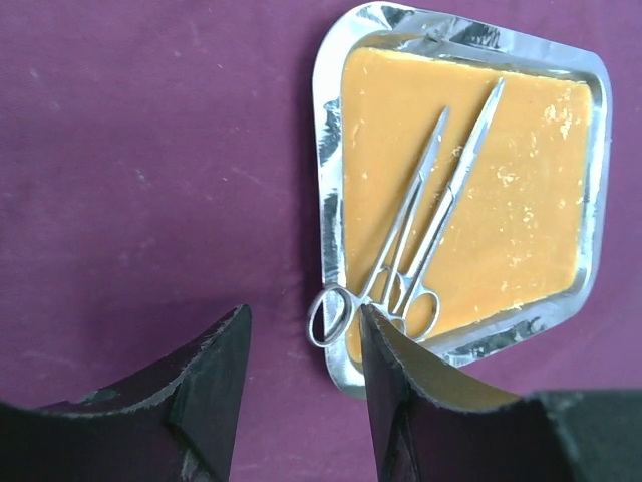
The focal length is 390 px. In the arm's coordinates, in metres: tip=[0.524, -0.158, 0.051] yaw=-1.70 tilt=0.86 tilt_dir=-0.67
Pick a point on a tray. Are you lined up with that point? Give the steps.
Tray: pixel (377, 24)
Spot straight below the gripper: (273, 291)
Offset right in the image ≈ 0.043 m
Offset up in the image ≈ 0.116 m
Image right, in the arm's axes = (cos(yaw), sin(yaw)) = (cos(-1.70), sin(-1.70)) = (-0.129, -0.992)
Image up, in the arm's axes = (-sin(yaw), cos(yaw)) = (0.992, -0.129)
Move = offset right × image right + offset up × image up = 0.043 × (-0.129, -0.992) + 0.116 × (0.992, -0.129) = (0.110, -0.058) m
Target = tip + move = (0.524, -0.158) + (0.110, -0.058) = (0.634, -0.216) m
Length of the move = √(0.110² + (-0.058)²) = 0.124 m
Lined up (within 0.02 m)? 0.124 ≥ 0.02, so no
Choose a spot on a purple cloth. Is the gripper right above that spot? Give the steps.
Purple cloth: pixel (156, 148)
Spot straight below the gripper: (273, 291)
Offset right in the image ≈ -0.046 m
Offset up in the image ≈ 0.059 m
Image right, in the arm's axes = (cos(yaw), sin(yaw)) = (cos(-1.70), sin(-1.70)) = (-0.129, -0.992)
Image up, in the arm's axes = (-sin(yaw), cos(yaw)) = (0.992, -0.129)
Move = offset right × image right + offset up × image up = -0.046 × (-0.129, -0.992) + 0.059 × (0.992, -0.129) = (0.064, 0.038) m
Target = tip + move = (0.524, -0.158) + (0.064, 0.038) = (0.588, -0.120) m
Length of the move = √(0.064² + 0.038²) = 0.074 m
Lined up (within 0.02 m)? 0.074 ≥ 0.02, so no
